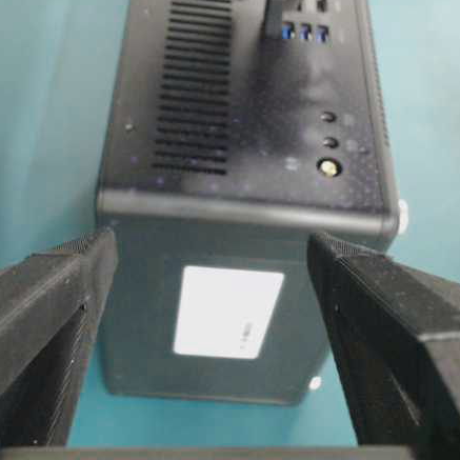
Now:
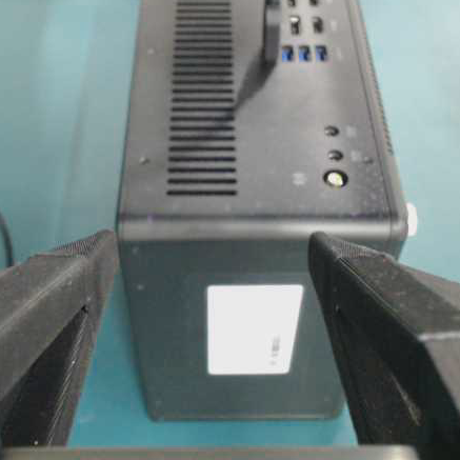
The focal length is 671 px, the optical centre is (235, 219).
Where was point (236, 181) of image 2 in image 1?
[226, 160]
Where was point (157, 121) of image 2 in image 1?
[147, 87]
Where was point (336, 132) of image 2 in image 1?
[333, 118]
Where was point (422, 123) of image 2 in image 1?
[407, 114]
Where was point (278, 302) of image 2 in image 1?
[256, 288]
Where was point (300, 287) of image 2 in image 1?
[282, 275]
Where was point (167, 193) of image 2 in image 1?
[153, 165]
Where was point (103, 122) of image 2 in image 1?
[81, 80]
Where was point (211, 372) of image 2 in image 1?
[177, 351]
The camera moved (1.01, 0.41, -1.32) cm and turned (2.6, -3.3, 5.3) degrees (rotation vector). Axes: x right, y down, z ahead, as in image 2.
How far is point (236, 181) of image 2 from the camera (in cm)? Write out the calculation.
In image 1: (226, 160)
Lens distortion: small
With the camera's turn undone = (226, 160) rotated by (-2.6, 3.3, -5.3) degrees = (261, 190)
Shift in x = 261 − 236 = 25 px
Pixels from centre = 261 − 235 = 26 px
Depth = (focal length × move right − pixels from centre × move ahead) / shift = (671 × 1.01 − 26 × (-1.32)) / 25 = (677.71 − (-34.32)) / 25 = 712.03 / 25 = 28.5 cm
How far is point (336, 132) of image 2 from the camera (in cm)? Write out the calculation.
In image 1: (333, 118)
Lens distortion: small
With the camera's turn undone = (333, 118) rotated by (-2.6, 3.3, -5.3) degrees = (364, 138)
Shift in x = 364 − 336 = 28 px
Pixels from centre = 364 − 235 = 129 px
Depth = (focal length × move right − pixels from centre × move ahead) / shift = (671 × 1.01 − 129 × (-1.32)) / 28 = (677.71 − (-170.28)) / 28 = 847.99 / 28 = 30.3 cm
